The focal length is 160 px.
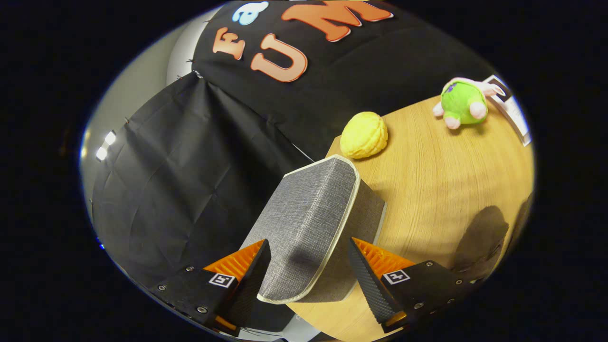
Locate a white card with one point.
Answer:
(513,112)

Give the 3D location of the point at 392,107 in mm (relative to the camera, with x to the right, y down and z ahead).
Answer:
(353, -337, 524)

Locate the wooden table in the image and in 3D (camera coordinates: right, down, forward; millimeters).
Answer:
[441,189], at (252, 28, 212)

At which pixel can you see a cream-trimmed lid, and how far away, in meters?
(304, 223), 0.177 meters

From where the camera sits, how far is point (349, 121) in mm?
475

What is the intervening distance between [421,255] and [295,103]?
0.879 m

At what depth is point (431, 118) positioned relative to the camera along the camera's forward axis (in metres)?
0.316

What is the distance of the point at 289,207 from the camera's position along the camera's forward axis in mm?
236

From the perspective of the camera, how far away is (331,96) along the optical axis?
2.048 ft

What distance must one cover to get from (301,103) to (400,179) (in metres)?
0.667

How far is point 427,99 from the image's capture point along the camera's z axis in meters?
0.362

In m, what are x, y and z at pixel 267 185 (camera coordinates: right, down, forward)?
(-0.231, 0.051, 0.856)

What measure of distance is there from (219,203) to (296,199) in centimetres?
68.4

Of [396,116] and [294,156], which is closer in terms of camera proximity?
[396,116]

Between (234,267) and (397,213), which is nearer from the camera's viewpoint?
(234,267)

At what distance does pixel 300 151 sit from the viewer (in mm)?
989

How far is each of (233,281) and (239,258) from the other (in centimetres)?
3.7

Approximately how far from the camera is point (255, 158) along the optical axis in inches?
33.96

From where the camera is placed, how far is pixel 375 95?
0.517 metres

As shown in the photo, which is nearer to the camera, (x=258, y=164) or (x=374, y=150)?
(x=374, y=150)

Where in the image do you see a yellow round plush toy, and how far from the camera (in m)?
(364, 135), 0.398 m

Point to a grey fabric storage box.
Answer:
(368, 209)
